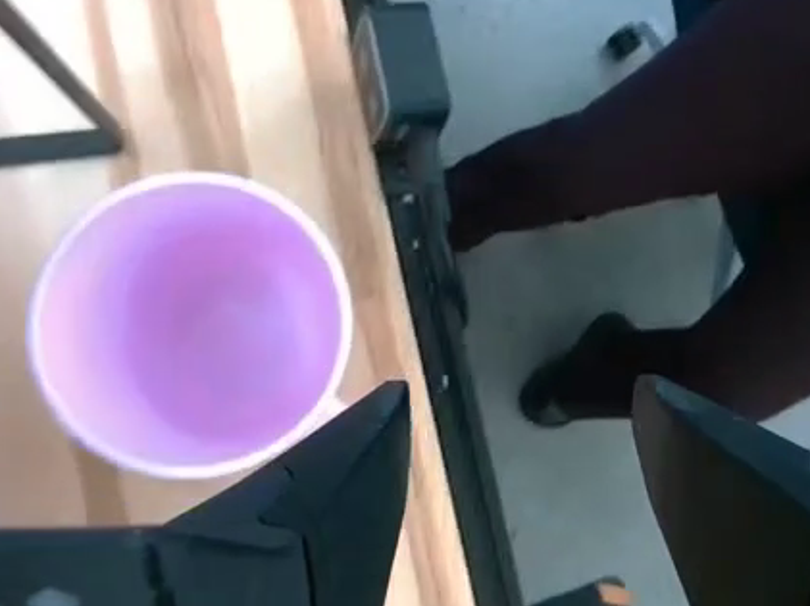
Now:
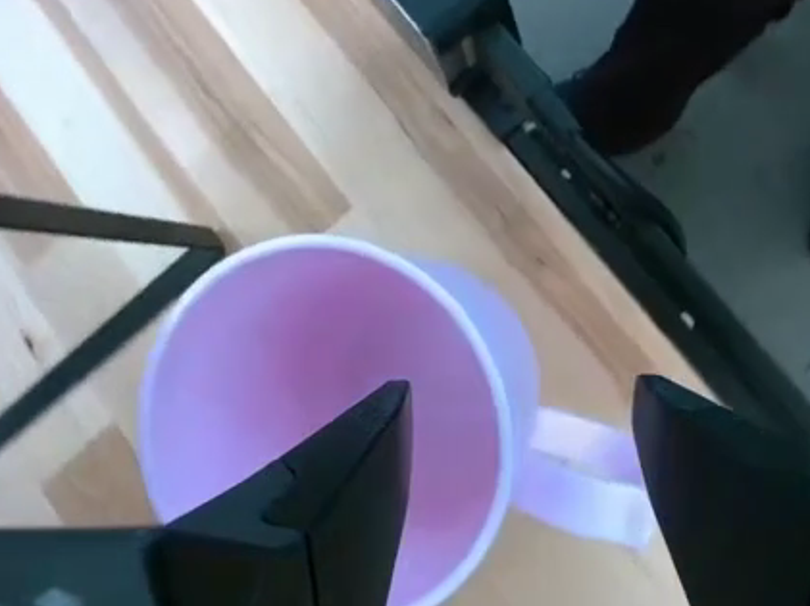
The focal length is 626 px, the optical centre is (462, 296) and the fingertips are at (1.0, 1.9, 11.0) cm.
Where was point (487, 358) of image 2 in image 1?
[344, 349]
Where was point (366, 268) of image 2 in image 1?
[285, 231]
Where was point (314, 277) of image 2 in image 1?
[238, 221]
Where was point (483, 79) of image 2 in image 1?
[397, 152]
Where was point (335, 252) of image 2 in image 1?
[271, 208]
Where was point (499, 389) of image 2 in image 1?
[336, 375]
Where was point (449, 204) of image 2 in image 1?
[325, 217]
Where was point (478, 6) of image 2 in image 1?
[430, 111]
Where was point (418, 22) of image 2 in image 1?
[390, 98]
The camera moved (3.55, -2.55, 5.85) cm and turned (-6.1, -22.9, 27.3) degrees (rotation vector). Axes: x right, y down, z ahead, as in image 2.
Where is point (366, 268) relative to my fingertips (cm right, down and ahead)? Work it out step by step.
Match in image 1: (285, 231)
Lens distortion: small
Without the rotation = (285, 231) rotated by (6.1, 22.9, -27.3) degrees = (505, 197)
Parallax in x = 505 - 366 = 139 px
Pixels from centre = 505 - 462 = 43 px
Depth = (focal length * move right - pixels from centre * move ahead) / parallax = (626 * 3.55 - 43 * 5.85) / 139 = (2222.3 - 251.55) / 139 = 1970.75 / 139 = 14.2 cm
Right of the camera = (x - centre x) * depth / focal length = (366 - 462) * 14.2 / 626 = -2.2 cm
Down from the camera = (y - centre y) * depth / focal length = (268 - 296) * 14.2 / 626 = -0.6 cm
From the fingertips = (right, down, depth) - fingertips = (-2.2, -0.6, 14.2) - (1.0, 1.9, 11.0) = (-3.2, -2.5, 3.2) cm
Between the fingers? no
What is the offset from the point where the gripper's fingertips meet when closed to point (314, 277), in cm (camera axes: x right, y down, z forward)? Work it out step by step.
Match in image 1: (238, 221)
Lens distortion: small
Without the rotation = (238, 221) rotated by (6.1, 22.9, -27.3) degrees = (463, 210)
Parallax in x = 463 - 314 = 149 px
Pixels from centre = 463 - 462 = 1 px
Depth = (focal length * move right - pixels from centre * move ahead) / parallax = (626 * 3.55 - 1 * 5.85) / 149 = (2222.3 - 5.85) / 149 = 2216.45 / 149 = 14.9 cm
Right of the camera = (x - centre x) * depth / focal length = (314 - 462) * 14.9 / 626 = -3.5 cm
Down from the camera = (y - centre y) * depth / focal length = (277 - 296) * 14.9 / 626 = -0.5 cm
From the fingertips = (right, down, depth) - fingertips = (-3.5, -0.5, 14.9) - (1.0, 1.9, 11.0) = (-4.5, -2.4, 3.9) cm
Between the fingers? no
